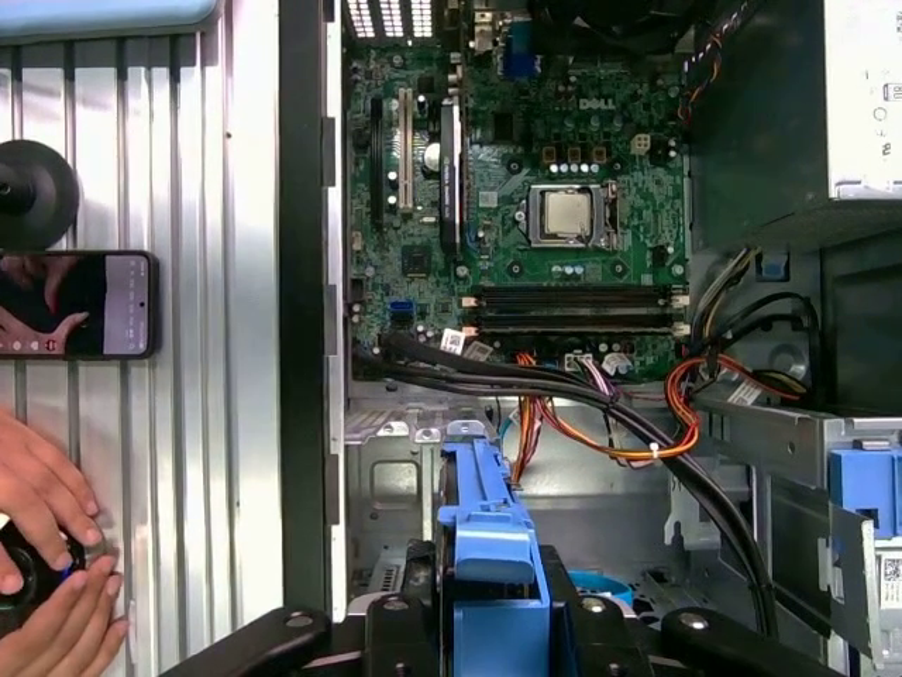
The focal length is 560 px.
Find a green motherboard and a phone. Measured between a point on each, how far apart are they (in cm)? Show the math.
Green motherboard: pixel (568, 126), depth ≈ 40.0 cm
Phone: pixel (73, 303), depth ≈ 40.2 cm
Difference across the image ≈ 38.2 cm
Depth difference = 40.2 - 40.0 = 0.2 cm
Straight-line distance = sqrt(difference across the image^2 + depth difference^2) = sqrt(38.2^2 + 0.2^2) = 38.2 cm
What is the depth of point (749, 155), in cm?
33.4
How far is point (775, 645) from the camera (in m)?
0.097
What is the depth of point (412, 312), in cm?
39.4
